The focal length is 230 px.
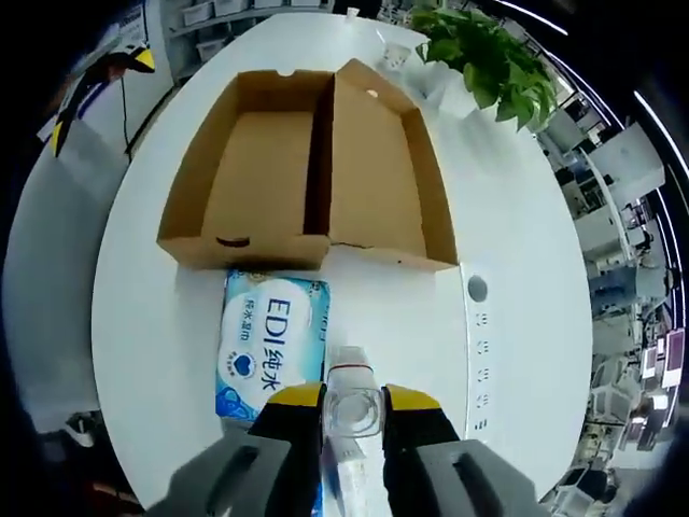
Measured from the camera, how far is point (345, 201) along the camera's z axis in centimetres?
18.8

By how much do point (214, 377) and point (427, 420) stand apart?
0.756ft

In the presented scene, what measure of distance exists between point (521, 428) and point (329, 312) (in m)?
0.429

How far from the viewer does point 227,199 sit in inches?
9.64

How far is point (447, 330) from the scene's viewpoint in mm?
277

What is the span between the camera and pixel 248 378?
0.152 m

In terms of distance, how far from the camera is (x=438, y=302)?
282 millimetres

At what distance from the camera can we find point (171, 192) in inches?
5.73

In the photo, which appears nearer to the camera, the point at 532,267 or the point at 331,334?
the point at 331,334

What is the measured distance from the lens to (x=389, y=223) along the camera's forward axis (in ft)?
0.783

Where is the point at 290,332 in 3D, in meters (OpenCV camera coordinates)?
(-0.051, 0.043, 0.173)

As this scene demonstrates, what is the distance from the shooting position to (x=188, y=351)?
19.9cm

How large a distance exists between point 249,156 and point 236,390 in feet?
0.963

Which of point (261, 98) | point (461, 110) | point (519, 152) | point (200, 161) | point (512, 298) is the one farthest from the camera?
point (519, 152)

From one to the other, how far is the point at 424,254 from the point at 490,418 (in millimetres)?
284

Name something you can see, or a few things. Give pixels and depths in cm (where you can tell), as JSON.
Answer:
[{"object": "clear plastic bottle", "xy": [351, 377]}, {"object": "white power strip", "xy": [479, 334], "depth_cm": 28.8}]

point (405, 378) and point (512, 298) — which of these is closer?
point (405, 378)

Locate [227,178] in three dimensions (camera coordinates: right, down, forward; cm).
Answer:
(-17.1, -13.6, 25.0)
